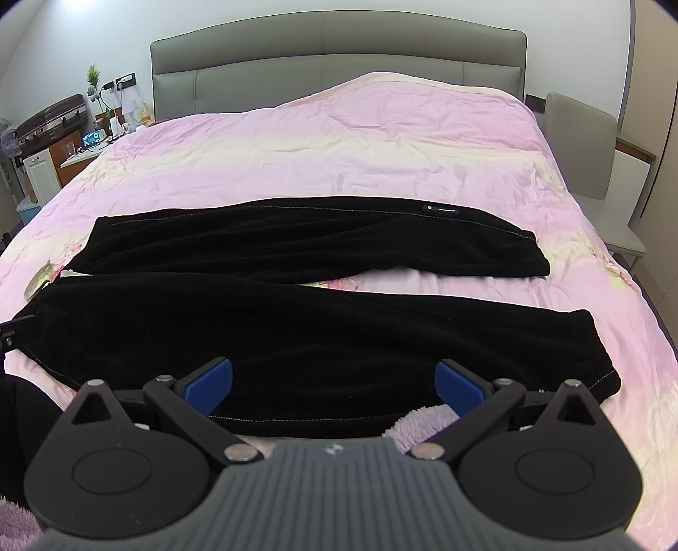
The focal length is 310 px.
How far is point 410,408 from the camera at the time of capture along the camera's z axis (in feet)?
1.019

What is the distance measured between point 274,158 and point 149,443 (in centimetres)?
83.9

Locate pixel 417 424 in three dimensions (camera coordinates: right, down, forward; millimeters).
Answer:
(79, 134, 274)

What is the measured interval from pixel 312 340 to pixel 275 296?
0.248ft

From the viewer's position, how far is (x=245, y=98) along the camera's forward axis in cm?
125.8

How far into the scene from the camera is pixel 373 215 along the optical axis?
56.9 centimetres

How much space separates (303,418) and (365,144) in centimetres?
78.8

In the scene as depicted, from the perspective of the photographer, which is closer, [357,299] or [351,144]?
[357,299]

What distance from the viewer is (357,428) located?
294 millimetres

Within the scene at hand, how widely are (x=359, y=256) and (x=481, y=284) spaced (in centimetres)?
19.5

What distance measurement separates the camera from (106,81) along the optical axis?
1.337 metres

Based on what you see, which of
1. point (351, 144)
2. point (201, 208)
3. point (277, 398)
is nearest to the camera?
point (277, 398)

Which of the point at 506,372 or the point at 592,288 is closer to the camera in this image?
the point at 506,372

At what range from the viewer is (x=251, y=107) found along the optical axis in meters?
1.268

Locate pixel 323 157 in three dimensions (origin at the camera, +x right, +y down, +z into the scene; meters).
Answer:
(-0.030, -0.335, 0.786)

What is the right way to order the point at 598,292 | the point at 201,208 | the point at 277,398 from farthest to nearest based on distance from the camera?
the point at 201,208, the point at 598,292, the point at 277,398

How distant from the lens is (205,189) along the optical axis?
2.250 ft

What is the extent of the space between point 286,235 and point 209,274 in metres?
0.168

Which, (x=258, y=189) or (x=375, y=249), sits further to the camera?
(x=258, y=189)

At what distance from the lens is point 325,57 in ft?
3.767

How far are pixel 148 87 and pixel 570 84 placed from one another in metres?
2.382

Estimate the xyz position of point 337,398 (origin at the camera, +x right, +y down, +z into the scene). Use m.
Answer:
(0.002, 0.122, 0.323)

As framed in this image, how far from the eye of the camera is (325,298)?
0.404m
